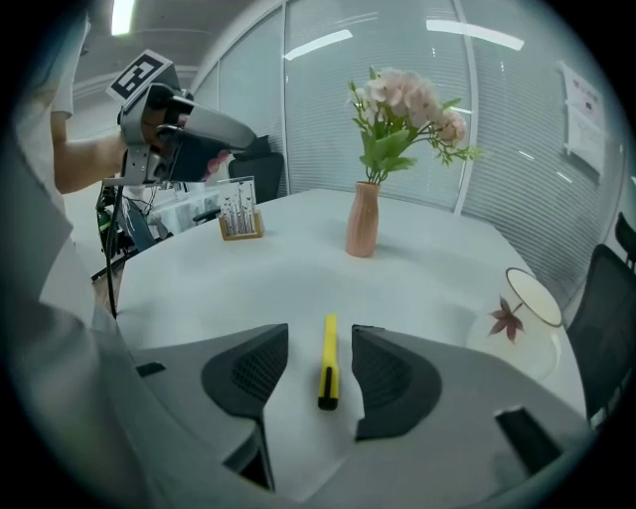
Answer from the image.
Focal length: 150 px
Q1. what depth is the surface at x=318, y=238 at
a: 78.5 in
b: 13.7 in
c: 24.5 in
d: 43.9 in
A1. b

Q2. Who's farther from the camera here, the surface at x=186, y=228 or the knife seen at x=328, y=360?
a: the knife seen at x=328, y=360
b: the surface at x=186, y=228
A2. b

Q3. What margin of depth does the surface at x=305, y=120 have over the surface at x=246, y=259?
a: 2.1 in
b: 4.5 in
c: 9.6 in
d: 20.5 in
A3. d

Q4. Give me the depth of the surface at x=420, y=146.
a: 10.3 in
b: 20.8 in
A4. b

